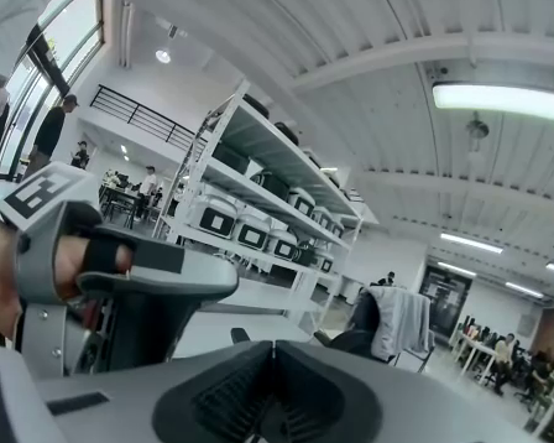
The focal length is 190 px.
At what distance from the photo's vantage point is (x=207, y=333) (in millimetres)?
1499

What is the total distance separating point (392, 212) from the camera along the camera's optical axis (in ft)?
13.445

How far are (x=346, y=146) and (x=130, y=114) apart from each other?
7.262 m

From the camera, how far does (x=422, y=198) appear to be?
292.1cm

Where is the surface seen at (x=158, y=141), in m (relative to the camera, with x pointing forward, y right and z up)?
(5.845, -4.142, 2.920)

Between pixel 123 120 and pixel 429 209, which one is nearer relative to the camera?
pixel 429 209

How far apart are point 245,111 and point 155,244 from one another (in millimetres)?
1271

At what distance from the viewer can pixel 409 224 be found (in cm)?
406.9

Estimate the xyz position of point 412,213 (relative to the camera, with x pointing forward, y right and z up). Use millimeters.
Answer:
(3636, 2985, 242)

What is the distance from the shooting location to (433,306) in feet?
14.027

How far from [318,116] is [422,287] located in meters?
5.693

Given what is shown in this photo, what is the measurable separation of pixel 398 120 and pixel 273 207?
1765mm

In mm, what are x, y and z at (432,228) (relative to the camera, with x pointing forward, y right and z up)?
(3638, 3608, -68)

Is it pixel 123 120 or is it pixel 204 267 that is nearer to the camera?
pixel 204 267

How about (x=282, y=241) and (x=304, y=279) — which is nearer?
(x=282, y=241)

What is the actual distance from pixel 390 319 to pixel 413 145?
8.256 feet

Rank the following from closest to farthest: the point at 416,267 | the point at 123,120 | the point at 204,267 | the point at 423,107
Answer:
the point at 204,267 < the point at 423,107 < the point at 416,267 < the point at 123,120

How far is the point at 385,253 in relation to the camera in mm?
4894

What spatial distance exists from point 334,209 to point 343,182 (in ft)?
1.951

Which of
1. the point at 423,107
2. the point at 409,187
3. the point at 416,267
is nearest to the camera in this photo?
the point at 423,107

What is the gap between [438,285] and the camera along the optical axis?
4378 millimetres

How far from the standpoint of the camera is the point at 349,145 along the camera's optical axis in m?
2.734

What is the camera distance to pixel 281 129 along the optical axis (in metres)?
1.534
